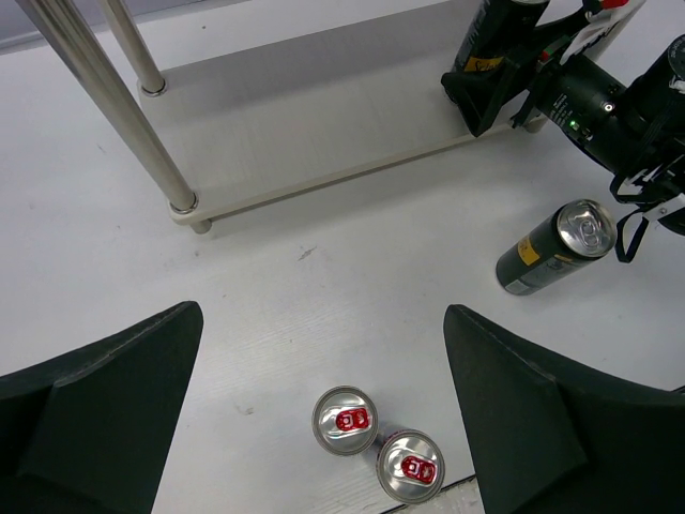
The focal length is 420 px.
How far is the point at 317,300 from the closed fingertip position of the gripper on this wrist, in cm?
33.5

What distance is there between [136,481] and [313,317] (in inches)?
14.69

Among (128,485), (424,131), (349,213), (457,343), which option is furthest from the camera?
(349,213)

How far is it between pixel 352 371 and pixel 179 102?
1.207 ft

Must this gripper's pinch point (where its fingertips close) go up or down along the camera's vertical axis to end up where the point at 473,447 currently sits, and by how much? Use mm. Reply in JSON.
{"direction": "down", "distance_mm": 36}

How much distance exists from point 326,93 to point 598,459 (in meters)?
0.495

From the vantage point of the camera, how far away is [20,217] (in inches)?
19.76

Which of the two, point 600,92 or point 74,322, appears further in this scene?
point 74,322

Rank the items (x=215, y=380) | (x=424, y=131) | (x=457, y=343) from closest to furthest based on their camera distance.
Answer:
(x=457, y=343), (x=215, y=380), (x=424, y=131)

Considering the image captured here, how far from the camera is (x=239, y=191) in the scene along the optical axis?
453mm

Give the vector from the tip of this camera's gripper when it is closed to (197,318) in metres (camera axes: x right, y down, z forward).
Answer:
(-0.046, 0.003, 0.002)

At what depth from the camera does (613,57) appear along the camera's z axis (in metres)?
0.615

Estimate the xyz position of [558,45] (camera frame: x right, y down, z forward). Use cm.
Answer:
(18.9, -18.7, 35.6)

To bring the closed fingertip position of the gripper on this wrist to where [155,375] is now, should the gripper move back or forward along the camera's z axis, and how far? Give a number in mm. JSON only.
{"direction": "back", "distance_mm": 35}

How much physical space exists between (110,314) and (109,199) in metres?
0.146

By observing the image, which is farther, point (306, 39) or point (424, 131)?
point (306, 39)

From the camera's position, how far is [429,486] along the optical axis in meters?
0.307

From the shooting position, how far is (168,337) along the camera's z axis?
123 millimetres

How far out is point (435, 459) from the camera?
314 mm

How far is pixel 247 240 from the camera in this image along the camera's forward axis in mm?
504

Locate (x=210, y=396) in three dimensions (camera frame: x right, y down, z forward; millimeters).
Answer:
(-137, 143, 446)

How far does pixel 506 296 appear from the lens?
491 millimetres

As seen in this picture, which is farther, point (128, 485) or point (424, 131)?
point (424, 131)

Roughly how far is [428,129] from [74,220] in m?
0.439

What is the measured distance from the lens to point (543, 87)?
372mm

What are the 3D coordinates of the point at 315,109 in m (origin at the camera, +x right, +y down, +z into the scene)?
(-0.027, -0.180, 0.489)

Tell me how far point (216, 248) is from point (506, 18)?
382 millimetres
